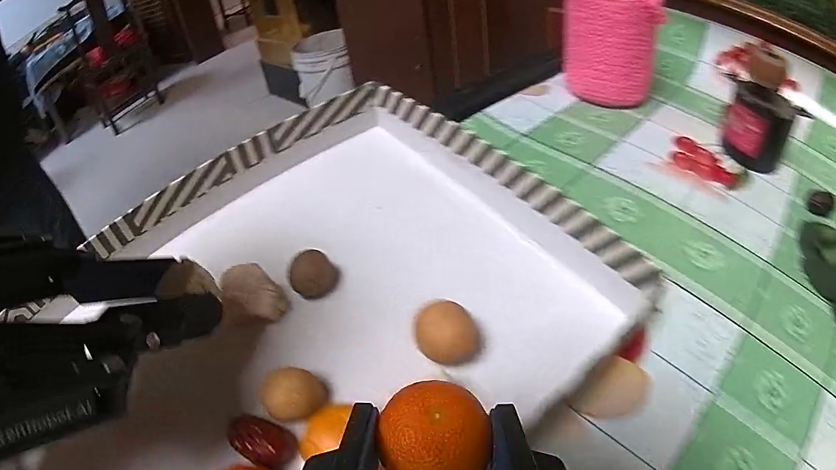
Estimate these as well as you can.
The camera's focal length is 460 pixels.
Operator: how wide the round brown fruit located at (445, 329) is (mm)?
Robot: 25
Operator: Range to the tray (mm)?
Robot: 272
